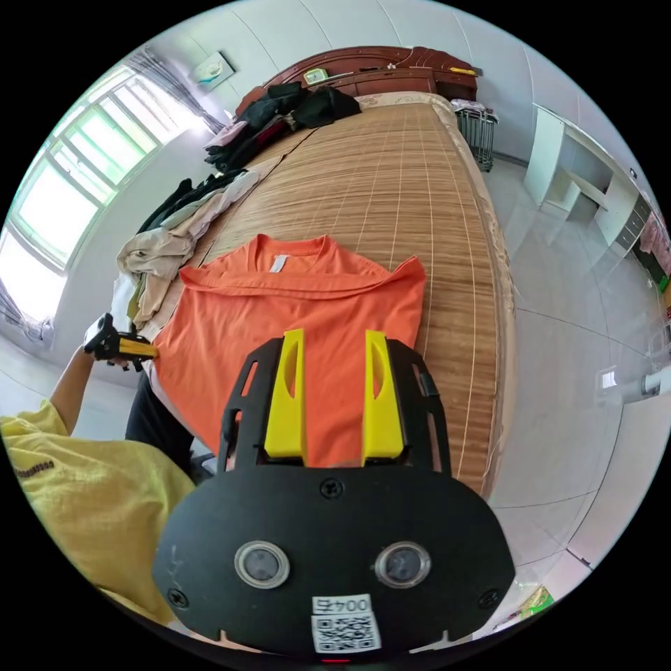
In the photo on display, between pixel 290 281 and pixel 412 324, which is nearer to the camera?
pixel 412 324

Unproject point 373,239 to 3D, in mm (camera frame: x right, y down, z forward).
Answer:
(66, -178, 316)

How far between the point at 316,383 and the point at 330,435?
6.8cm

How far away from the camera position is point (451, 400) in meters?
0.20

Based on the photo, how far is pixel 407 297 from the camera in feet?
0.79

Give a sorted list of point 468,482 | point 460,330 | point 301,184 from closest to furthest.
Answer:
point 468,482 → point 460,330 → point 301,184

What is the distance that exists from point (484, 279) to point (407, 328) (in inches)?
5.89

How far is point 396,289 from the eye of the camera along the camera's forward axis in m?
0.25

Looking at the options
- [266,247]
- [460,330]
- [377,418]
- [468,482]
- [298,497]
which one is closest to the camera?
[298,497]

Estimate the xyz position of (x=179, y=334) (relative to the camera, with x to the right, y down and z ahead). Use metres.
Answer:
(-0.374, -0.013, 0.376)

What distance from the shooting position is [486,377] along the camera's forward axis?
0.19m

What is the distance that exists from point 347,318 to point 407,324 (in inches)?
3.21

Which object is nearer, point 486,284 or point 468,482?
point 468,482

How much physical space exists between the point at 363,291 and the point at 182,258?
70.2 cm

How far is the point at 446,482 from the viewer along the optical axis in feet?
0.14

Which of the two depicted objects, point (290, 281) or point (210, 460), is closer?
point (290, 281)

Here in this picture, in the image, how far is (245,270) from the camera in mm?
386

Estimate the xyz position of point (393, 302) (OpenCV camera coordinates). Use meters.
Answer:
(0.075, -0.049, 0.245)

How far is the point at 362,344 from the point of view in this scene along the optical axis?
24.3 centimetres

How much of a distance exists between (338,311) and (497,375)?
0.746ft

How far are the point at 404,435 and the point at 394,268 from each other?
0.27 meters

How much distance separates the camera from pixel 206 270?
0.43 m

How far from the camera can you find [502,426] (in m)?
0.16
